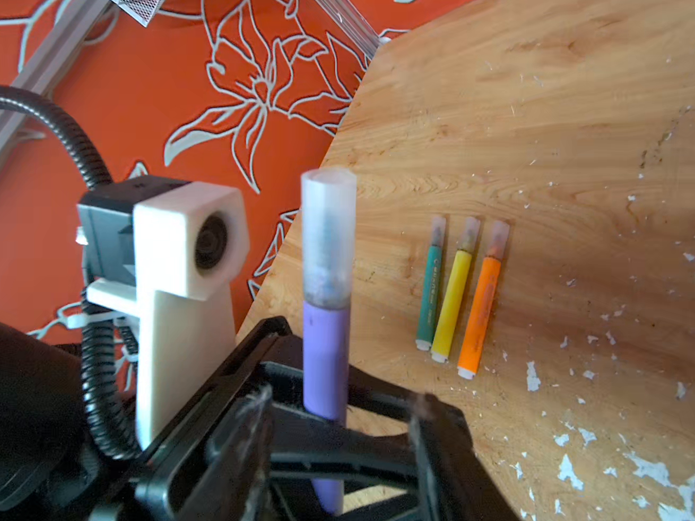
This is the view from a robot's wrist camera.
Q: As seen in the picture, which way should the gripper move horizontally to make room between itself and the yellow pen @ (468, 243)?
A: left
Q: Is the claw currently positioned right of the green pen @ (432, 274)? Return a boolean.
A: false
